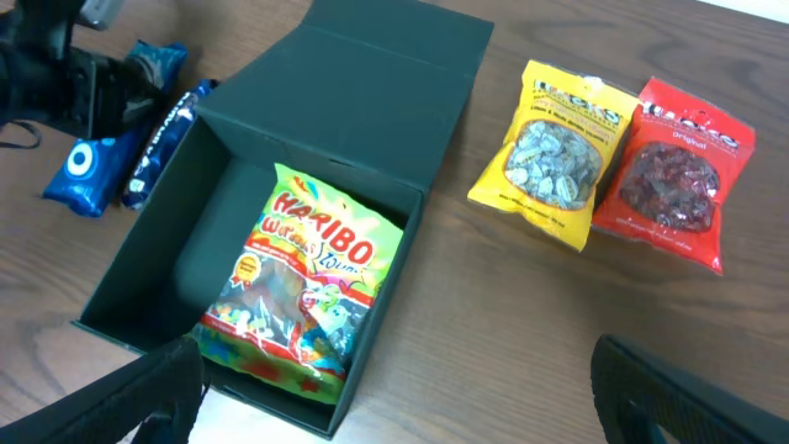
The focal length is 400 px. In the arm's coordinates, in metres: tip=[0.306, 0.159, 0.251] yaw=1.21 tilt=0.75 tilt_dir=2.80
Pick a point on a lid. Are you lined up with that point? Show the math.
Lid: at (354, 90)
Going straight down, the gripper lands at: (396, 357)
Error right in the picture ~ -0.040 m
Error up in the picture ~ 0.235 m
Picture right, in the arm's axes = (cos(yaw), sin(yaw)) = (cos(1.21), sin(1.21)) = (0.353, 0.936)
Picture up, in the arm's axes = (-sin(yaw), cos(yaw)) = (-0.936, 0.353)
Move = error right * picture right + error up * picture up = -0.040 * (0.353, 0.936) + 0.235 * (-0.936, 0.353) = (-0.234, 0.046) m
Target = tip + move = (0.306, 0.159) + (-0.234, 0.046) = (0.072, 0.205) m
Distance to move = sqrt((-0.234)**2 + 0.046**2) = 0.238 m
Lined up (within 0.02 m)? 0.238 >= 0.02, so no
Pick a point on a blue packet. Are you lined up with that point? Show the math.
Blue packet: at (165, 133)
Going straight down, the gripper lands at: (396, 357)
Error right in the picture ~ -0.218 m
Error up in the picture ~ 0.199 m
Picture right, in the arm's axes = (cos(yaw), sin(yaw)) = (cos(1.21), sin(1.21)) = (0.353, 0.936)
Picture up, in the arm's axes = (-sin(yaw), cos(yaw)) = (-0.936, 0.353)
Move = error right * picture right + error up * picture up = -0.218 * (0.353, 0.936) + 0.199 * (-0.936, 0.353) = (-0.263, -0.134) m
Target = tip + move = (0.306, 0.159) + (-0.263, -0.134) = (0.043, 0.025) m
Distance to move = sqrt((-0.263)**2 + (-0.134)**2) = 0.295 m
Lined up (within 0.02 m)? 0.295 >= 0.02, so no
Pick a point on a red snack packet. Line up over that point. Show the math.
Red snack packet: at (692, 146)
Going straight down, the gripper lands at: (396, 357)
Error right in the picture ~ 0.268 m
Error up in the picture ~ 0.181 m
Picture right, in the arm's axes = (cos(yaw), sin(yaw)) = (cos(1.21), sin(1.21)) = (0.353, 0.936)
Picture up, in the arm's axes = (-sin(yaw), cos(yaw)) = (-0.936, 0.353)
Move = error right * picture right + error up * picture up = 0.268 * (0.353, 0.936) + 0.181 * (-0.936, 0.353) = (-0.075, 0.315) m
Target = tip + move = (0.306, 0.159) + (-0.075, 0.315) = (0.231, 0.474) m
Distance to move = sqrt((-0.075)**2 + 0.315**2) = 0.324 m
Lined up before the move (within 0.02 m)? 0.324 >= 0.02, so no
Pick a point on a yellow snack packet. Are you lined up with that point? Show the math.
Yellow snack packet: at (538, 180)
Going straight down, the gripper lands at: (396, 357)
Error right in the picture ~ 0.126 m
Error up in the picture ~ 0.150 m
Picture right, in the arm's axes = (cos(yaw), sin(yaw)) = (cos(1.21), sin(1.21)) = (0.353, 0.936)
Picture up, in the arm's axes = (-sin(yaw), cos(yaw)) = (-0.936, 0.353)
Move = error right * picture right + error up * picture up = 0.126 * (0.353, 0.936) + 0.150 * (-0.936, 0.353) = (-0.096, 0.171) m
Target = tip + move = (0.306, 0.159) + (-0.096, 0.171) = (0.210, 0.330) m
Distance to move = sqrt((-0.096)**2 + 0.171**2) = 0.196 m
Lined up (within 0.02 m)? 0.196 >= 0.02, so no
